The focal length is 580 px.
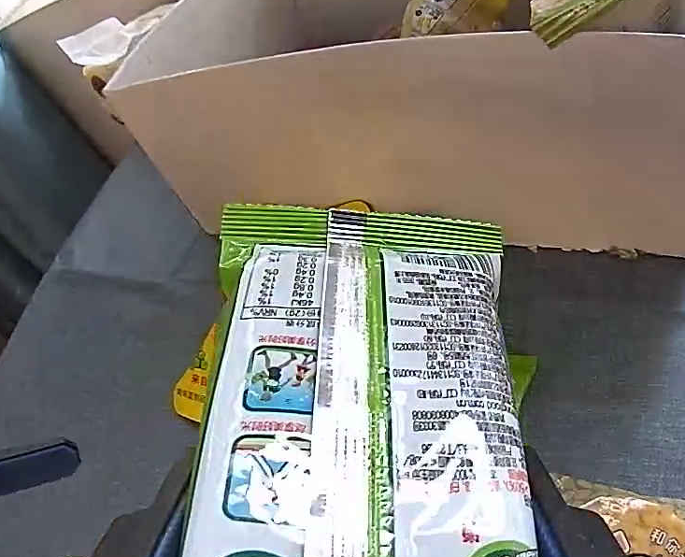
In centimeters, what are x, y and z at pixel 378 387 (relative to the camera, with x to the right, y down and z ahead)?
(0.7, 2.0, 10.5)

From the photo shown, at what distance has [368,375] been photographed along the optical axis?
0.11 meters

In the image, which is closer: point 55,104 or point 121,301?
point 121,301

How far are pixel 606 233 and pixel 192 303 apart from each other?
0.751ft

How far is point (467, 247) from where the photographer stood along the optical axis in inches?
5.44

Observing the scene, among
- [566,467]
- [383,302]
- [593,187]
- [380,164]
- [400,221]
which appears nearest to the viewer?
[383,302]

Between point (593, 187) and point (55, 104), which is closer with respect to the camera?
point (593, 187)

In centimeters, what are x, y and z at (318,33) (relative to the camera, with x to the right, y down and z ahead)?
(-2.0, -20.1, 44.0)

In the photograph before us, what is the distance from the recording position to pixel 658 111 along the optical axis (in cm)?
18.3

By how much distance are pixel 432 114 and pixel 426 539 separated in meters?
0.18

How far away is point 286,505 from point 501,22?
0.28m

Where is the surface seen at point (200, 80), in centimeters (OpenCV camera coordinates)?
(-6.5, -9.1, 24.8)

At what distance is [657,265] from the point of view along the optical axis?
24.3 cm

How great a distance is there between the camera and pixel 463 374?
10.8cm

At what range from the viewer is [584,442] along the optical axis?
0.685 ft

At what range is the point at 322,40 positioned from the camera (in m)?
0.45

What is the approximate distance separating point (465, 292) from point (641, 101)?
121 millimetres

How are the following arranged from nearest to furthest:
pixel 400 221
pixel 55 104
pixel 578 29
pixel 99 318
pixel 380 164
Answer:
pixel 400 221 → pixel 578 29 → pixel 380 164 → pixel 99 318 → pixel 55 104

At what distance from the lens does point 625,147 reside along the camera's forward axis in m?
0.20

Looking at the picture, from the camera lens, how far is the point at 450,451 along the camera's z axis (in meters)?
0.10

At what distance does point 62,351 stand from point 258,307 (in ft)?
0.92

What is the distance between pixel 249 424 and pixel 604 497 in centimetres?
14.4

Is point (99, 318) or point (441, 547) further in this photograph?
point (99, 318)
